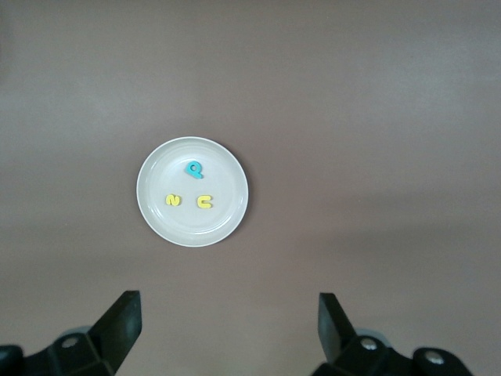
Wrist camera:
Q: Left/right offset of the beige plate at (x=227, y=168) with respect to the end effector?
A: 3.0 cm left
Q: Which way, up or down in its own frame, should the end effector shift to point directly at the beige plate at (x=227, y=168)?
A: Up
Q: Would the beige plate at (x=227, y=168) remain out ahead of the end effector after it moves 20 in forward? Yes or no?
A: No
